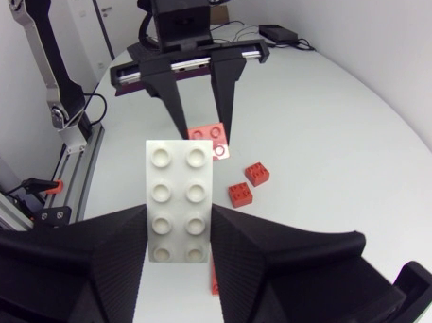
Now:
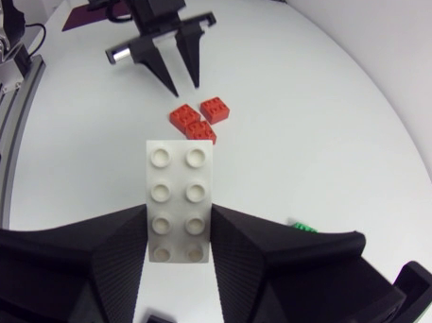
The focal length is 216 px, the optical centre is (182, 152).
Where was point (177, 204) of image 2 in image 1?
moved
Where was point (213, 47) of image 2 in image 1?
[253, 112]
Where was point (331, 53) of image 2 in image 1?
[360, 97]
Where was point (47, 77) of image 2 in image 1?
[107, 140]
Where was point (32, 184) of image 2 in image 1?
hidden
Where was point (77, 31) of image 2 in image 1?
[130, 97]
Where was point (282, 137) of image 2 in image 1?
[315, 191]
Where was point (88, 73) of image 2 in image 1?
[145, 140]
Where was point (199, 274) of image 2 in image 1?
hidden
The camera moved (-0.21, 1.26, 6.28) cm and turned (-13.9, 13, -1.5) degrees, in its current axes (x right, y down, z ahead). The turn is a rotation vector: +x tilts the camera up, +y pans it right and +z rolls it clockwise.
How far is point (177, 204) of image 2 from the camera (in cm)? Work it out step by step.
Same point in image 1: it moved, so can't triangulate
Estimated depth: about 10.5 cm
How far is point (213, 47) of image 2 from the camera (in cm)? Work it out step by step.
Same point in image 1: (253, 112)
Lens distortion: too large to triangulate
Estimated depth: about 42.9 cm
